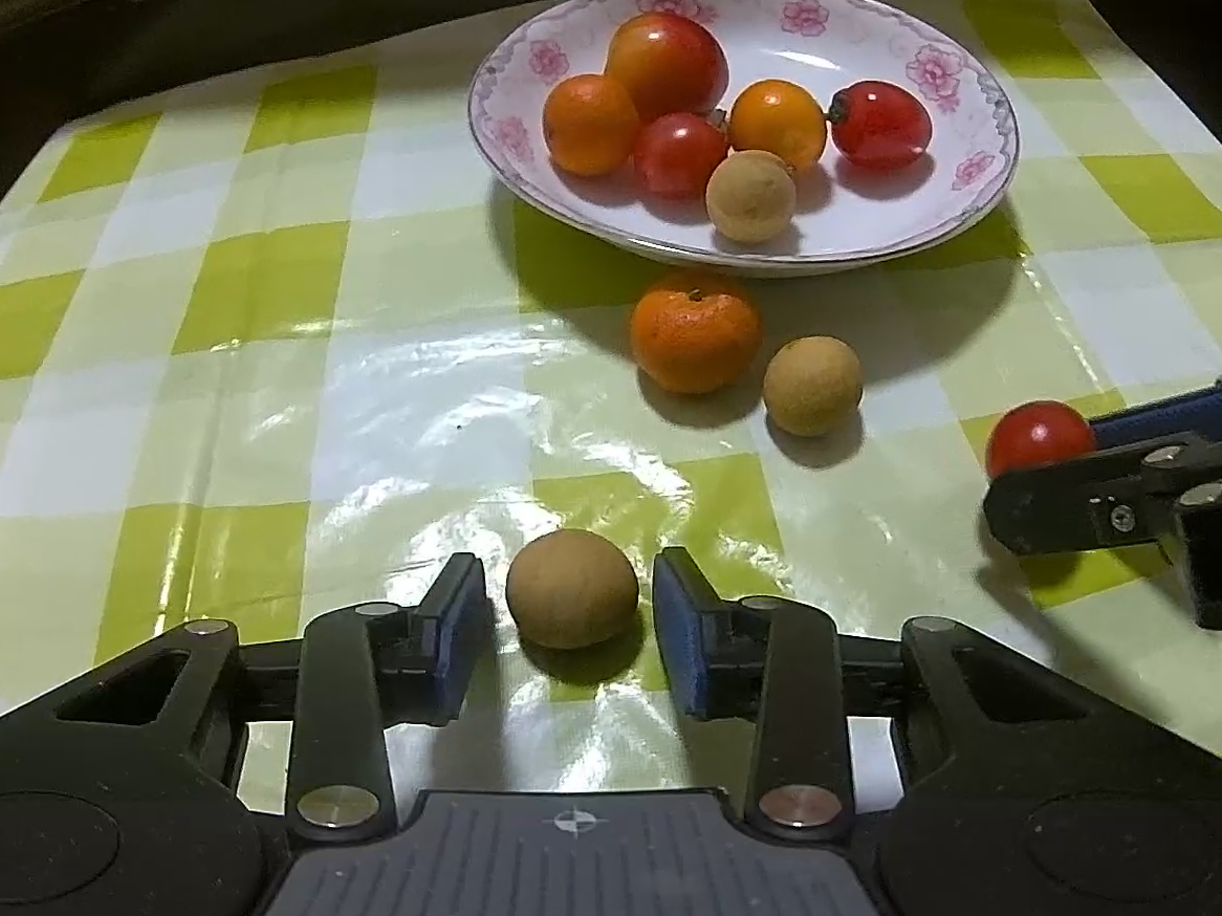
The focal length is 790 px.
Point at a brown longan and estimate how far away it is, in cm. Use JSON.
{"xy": [571, 590], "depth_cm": 15.0}
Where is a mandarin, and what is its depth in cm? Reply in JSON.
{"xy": [694, 331], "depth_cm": 18.7}
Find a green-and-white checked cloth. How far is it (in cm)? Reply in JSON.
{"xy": [155, 357], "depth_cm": 22.1}
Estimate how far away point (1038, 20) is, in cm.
30.8
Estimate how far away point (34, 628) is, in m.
0.16
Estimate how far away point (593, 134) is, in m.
0.23
